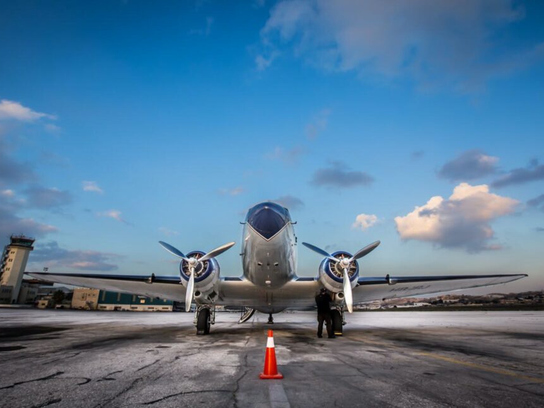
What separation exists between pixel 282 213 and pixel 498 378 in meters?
7.30

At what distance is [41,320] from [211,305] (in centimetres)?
1729

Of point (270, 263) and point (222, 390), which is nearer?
point (222, 390)

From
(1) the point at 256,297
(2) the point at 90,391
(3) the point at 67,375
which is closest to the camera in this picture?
(2) the point at 90,391

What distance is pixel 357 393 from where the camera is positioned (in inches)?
143

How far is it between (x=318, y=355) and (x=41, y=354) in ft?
20.9

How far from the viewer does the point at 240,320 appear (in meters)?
21.3

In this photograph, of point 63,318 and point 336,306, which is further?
point 63,318

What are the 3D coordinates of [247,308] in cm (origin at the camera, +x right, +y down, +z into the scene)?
(-177, 750, 1975)

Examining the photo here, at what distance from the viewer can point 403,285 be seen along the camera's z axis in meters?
14.5

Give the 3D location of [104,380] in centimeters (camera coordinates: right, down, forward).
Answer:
(-255, 271, 417)

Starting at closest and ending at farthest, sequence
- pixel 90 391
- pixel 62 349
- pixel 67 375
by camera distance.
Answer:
pixel 90 391, pixel 67 375, pixel 62 349

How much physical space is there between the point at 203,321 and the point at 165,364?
6.35 metres

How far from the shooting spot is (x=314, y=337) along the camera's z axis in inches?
451

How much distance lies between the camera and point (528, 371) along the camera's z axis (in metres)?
5.03

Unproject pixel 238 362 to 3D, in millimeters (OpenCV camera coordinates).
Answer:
(-690, 3273, 5686)

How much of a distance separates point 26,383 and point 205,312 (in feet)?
26.3

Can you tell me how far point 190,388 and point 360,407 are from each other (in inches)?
86.9

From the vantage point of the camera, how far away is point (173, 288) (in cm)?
1393

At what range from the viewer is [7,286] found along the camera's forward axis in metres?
71.2

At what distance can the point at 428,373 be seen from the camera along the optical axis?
482 centimetres

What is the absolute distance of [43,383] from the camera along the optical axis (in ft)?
12.8
